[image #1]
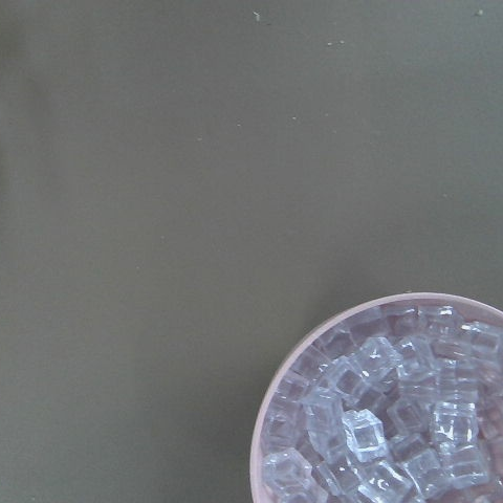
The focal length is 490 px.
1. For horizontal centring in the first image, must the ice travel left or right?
Left
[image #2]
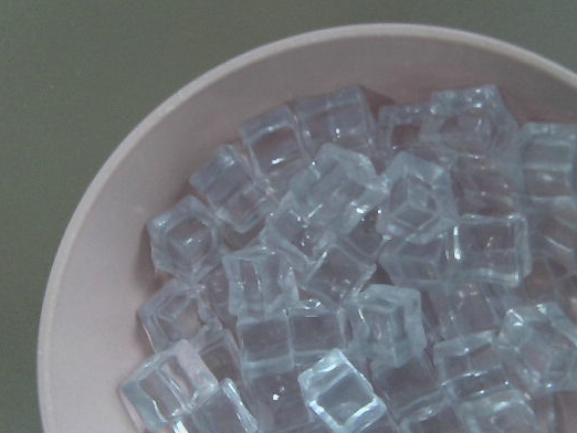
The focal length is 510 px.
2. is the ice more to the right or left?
Left
